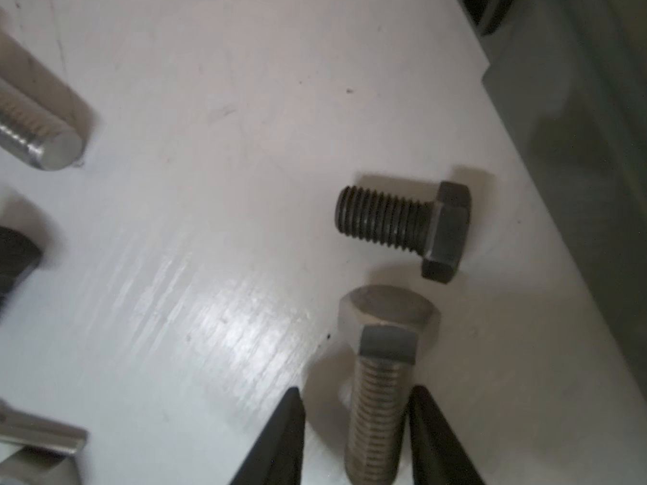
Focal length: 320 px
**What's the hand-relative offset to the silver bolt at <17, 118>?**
3.6 in left, 2.8 in up and 1.2 in forward

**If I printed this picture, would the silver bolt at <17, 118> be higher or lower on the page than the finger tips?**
higher

